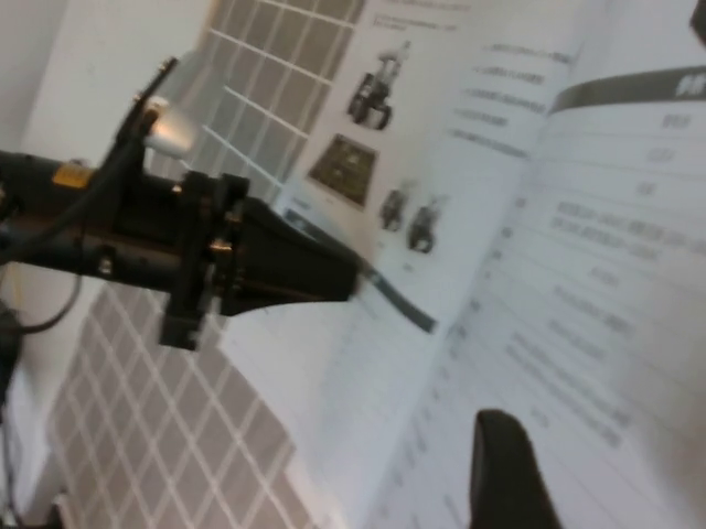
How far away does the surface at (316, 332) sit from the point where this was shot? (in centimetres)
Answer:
39.8
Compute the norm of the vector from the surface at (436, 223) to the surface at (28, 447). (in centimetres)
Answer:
62.3
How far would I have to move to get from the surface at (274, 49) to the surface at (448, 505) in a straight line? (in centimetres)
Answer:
36.0
